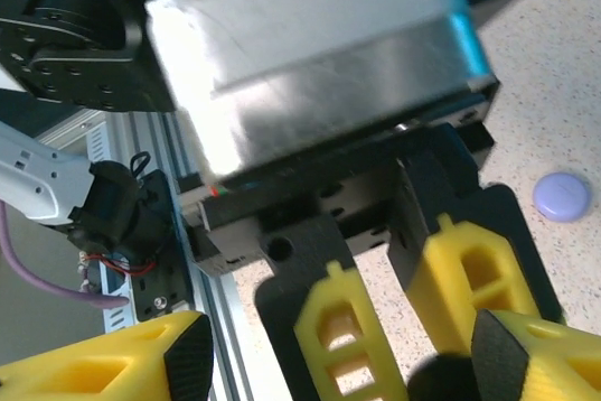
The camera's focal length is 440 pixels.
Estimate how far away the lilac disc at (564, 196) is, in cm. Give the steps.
Physical span: about 5.3 cm
Edges: (533, 196), (593, 196)
Apparent span = 593 - 533 = 60 px
Depth = focal length * physical span / apparent span = 440 * 5.3 / 60 = 38.9 cm
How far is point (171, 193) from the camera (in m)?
0.586
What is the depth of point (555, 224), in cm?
41.8
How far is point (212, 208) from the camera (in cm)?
10.7
